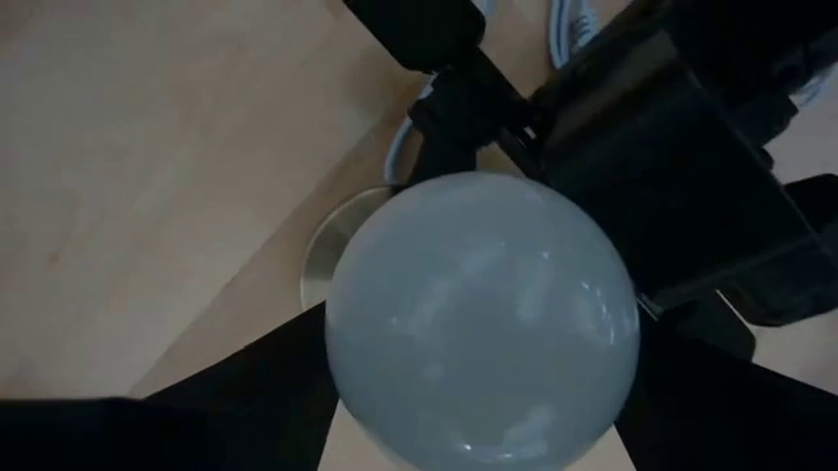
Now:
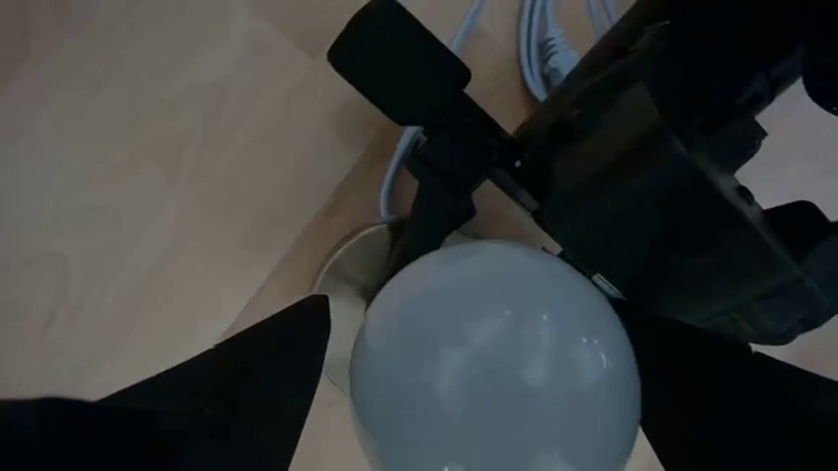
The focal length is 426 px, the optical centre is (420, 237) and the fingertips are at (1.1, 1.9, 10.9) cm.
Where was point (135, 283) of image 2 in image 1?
[143, 228]
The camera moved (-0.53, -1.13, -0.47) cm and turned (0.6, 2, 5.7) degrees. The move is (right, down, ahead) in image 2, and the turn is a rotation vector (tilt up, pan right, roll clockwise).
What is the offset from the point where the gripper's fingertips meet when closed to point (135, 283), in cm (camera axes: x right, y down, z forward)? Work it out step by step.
Same point in image 1: (143, 228)
Lens distortion: small
Corrected for the turn = (143, 228) rotated by (-0.6, -2, -5.7) degrees = (122, 261)
Shift in y = 261 − 283 = -22 px
Pixels from centre = 261 − 237 = 24 px
Depth = (focal length × move down − pixels from centre × move ahead) / shift = (426 × (-1.13) − 24 × (-0.47)) / (-22) = (-481.38 − (-11.28)) / (-22) = -470.1 / (-22) = 21.4 cm
Right of the camera ≈ -14.5 cm
Down from the camera ≈ 2.3 cm
From the fingertips = (right, down, depth) − fingertips = (-14.5, 2.3, 21.4) − (1.1, 1.9, 10.9) = (-15.6, 0.4, 10.5) cm
Between the fingers? no
